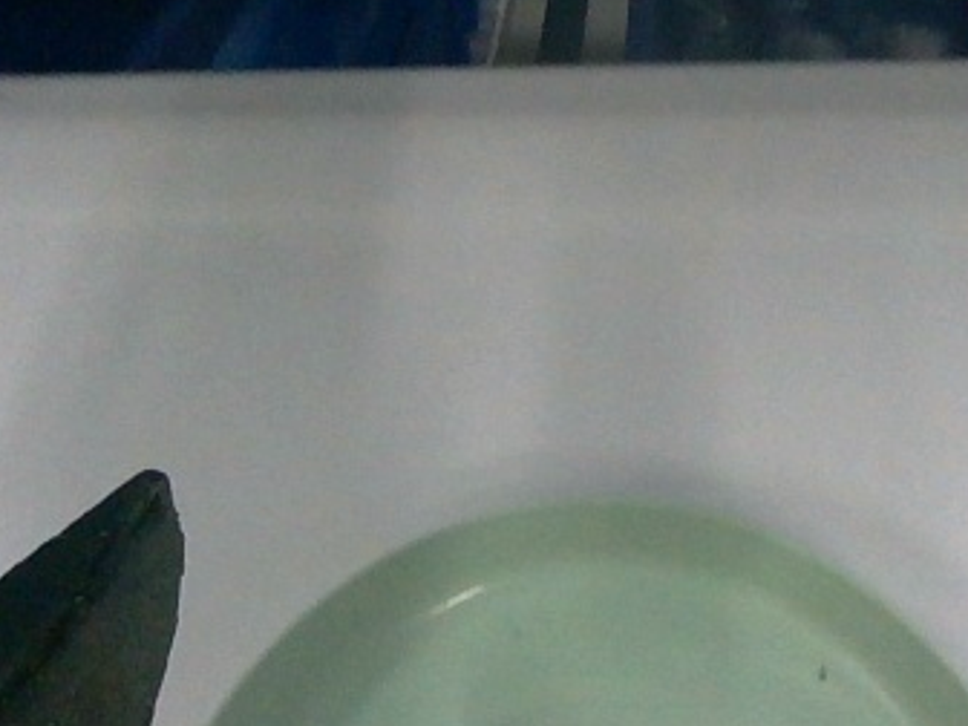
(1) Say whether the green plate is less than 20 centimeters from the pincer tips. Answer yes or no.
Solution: Yes
